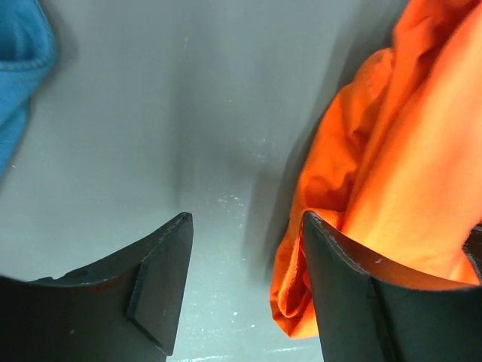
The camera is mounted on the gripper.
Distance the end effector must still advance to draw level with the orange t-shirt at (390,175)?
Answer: 0.011 metres
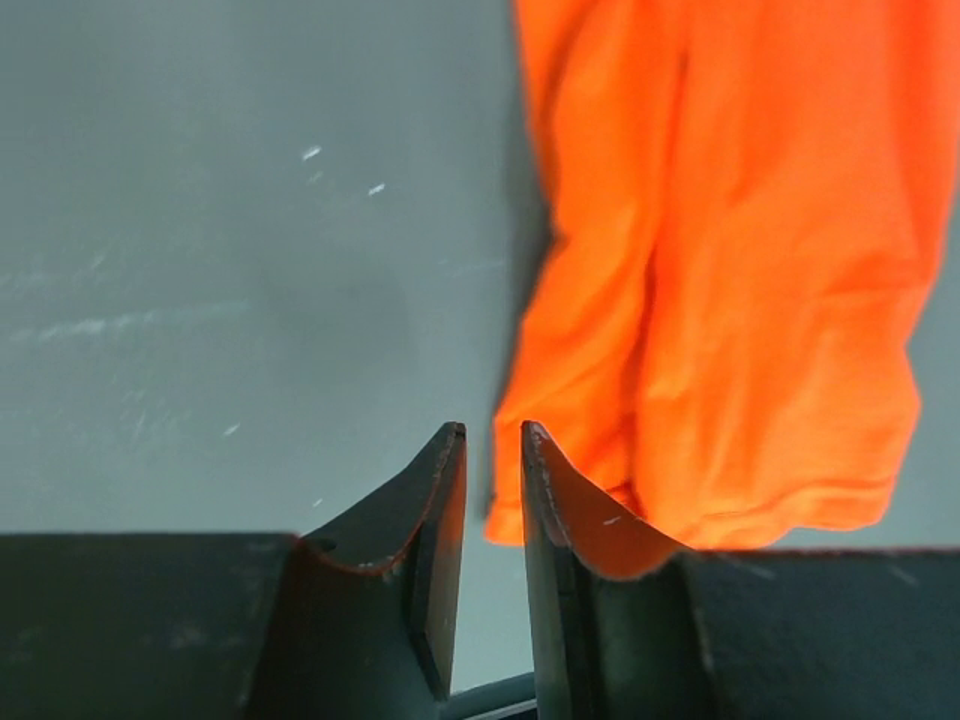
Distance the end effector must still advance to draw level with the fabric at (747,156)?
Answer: 0.092 metres
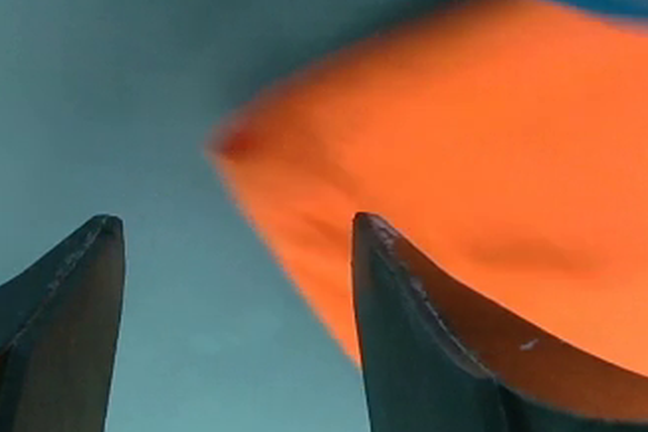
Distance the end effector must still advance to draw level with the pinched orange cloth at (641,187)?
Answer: 0.025 metres
